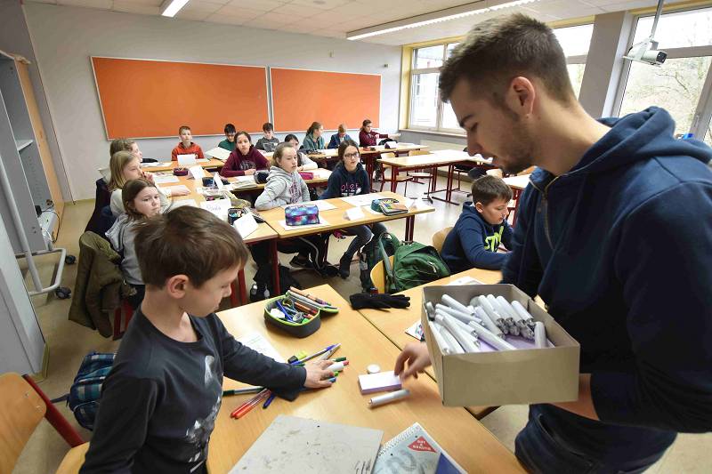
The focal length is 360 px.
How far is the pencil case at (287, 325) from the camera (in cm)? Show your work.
Edge pixels: (265, 305), (319, 328)
True size ~ 22.5 cm
Size in pixels = sqrt((319 - 265)**2 + (328 - 305)**2) = 59 px
Depth = focal length * true size / size in pixels = 360 * 22.5 / 59 = 137.3 cm
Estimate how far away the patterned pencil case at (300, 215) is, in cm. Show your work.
Edge pixels: (284, 217), (318, 213)
True size ~ 26.7 cm
Size in pixels = sqrt((318 - 284)**2 + (217 - 213)**2) = 34 px
Depth = focal length * true size / size in pixels = 360 * 26.7 / 34 = 282.7 cm
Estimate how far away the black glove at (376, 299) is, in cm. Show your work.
Edge pixels: (349, 301), (410, 301)
True size ~ 26.6 cm
Size in pixels = 410 - 349 = 61 px
Depth = focal length * true size / size in pixels = 360 * 26.6 / 61 = 157.0 cm
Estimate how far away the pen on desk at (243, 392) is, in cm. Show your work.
Edge pixels: (222, 393), (263, 389)
True size ~ 12.9 cm
Size in pixels = sqrt((263 - 222)**2 + (393 - 389)**2) = 41 px
Depth = focal length * true size / size in pixels = 360 * 12.9 / 41 = 113.3 cm
